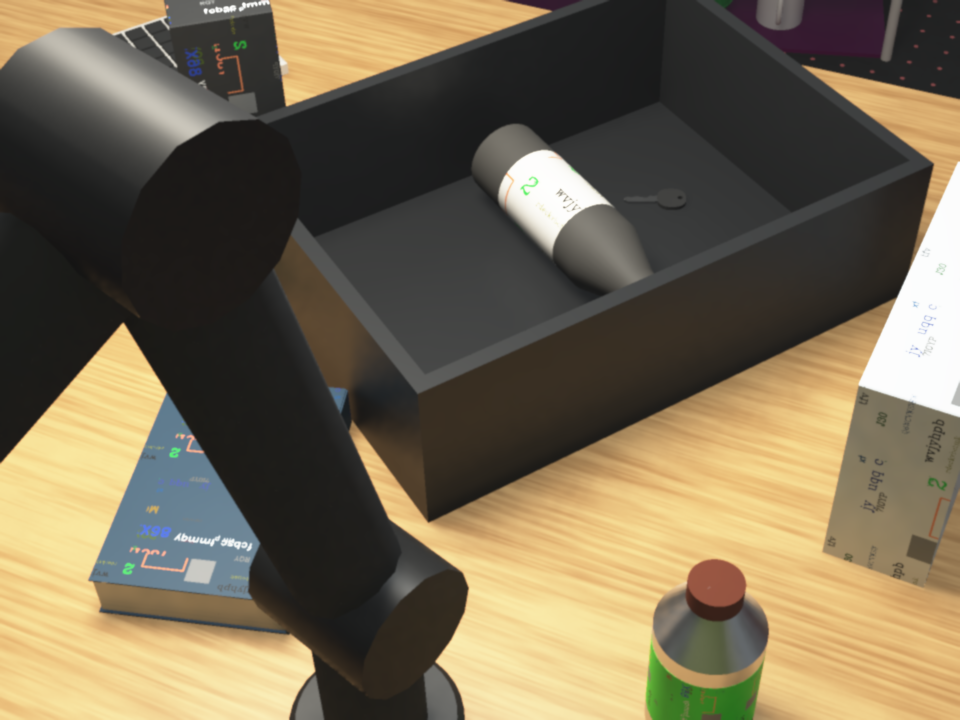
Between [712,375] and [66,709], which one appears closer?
[66,709]

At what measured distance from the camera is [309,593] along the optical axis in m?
0.684

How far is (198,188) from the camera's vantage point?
0.460 metres

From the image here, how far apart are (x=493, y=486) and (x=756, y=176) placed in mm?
375

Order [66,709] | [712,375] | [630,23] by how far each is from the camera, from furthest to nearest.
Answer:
[630,23] → [712,375] → [66,709]

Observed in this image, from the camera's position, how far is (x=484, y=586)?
0.923 metres

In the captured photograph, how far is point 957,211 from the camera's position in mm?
928

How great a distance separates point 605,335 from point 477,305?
0.182 metres

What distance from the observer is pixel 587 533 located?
0.950 metres

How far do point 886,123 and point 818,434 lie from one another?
36.1cm

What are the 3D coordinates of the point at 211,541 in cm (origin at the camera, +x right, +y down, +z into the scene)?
(-16.3, 11.0, 91.2)

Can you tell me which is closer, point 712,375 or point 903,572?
point 903,572

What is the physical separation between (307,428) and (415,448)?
0.334 meters

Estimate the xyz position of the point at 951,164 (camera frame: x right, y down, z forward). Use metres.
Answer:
(0.378, -0.157, 1.203)

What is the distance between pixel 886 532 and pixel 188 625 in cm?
42.3

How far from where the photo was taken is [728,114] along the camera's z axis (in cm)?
118.6

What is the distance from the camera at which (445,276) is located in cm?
112.0

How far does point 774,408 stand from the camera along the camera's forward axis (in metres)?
1.021

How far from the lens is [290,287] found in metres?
1.030

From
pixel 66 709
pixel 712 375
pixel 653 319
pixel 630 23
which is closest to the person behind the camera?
pixel 66 709

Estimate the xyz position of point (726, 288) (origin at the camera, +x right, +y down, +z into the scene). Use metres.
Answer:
(0.160, -0.046, 0.974)

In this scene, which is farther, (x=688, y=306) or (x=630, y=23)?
(x=630, y=23)

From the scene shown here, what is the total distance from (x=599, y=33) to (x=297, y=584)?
643 mm
